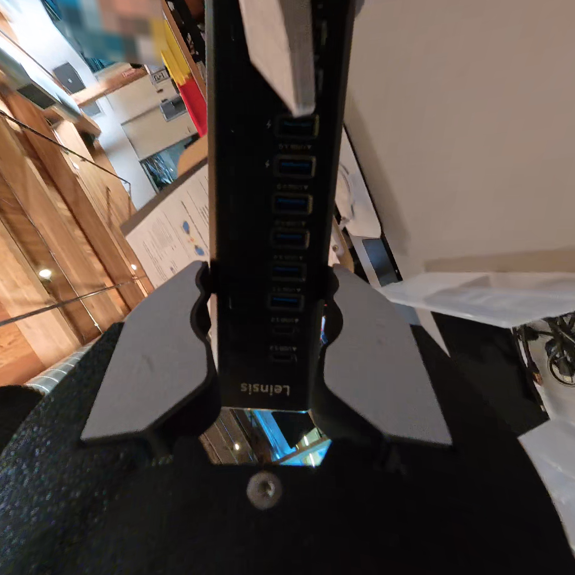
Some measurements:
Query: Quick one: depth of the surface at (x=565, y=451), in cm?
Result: 32.0 cm.
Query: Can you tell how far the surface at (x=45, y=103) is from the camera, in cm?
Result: 431.8 cm.
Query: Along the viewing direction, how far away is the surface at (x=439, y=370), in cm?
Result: 7.8 cm.
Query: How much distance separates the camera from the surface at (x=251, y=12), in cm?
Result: 7.9 cm.
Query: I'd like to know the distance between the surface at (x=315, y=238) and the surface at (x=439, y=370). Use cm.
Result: 6.4 cm.
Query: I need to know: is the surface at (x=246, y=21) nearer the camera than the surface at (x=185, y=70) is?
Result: Yes.
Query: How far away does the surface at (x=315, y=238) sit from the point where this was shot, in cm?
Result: 11.9 cm.
